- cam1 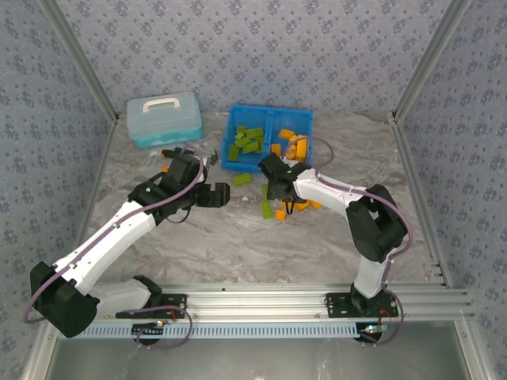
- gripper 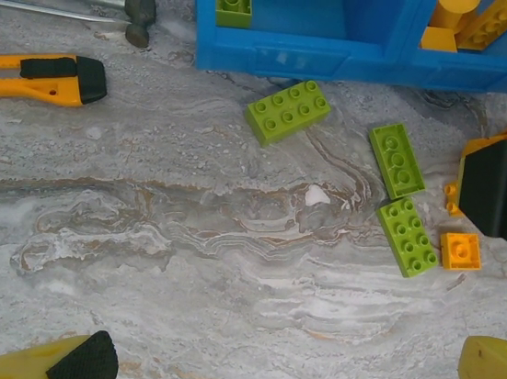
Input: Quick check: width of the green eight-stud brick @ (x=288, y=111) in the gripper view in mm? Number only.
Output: 33
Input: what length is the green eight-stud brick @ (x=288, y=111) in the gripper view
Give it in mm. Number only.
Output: 67
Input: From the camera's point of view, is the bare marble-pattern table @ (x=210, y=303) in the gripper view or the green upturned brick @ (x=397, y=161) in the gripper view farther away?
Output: green upturned brick
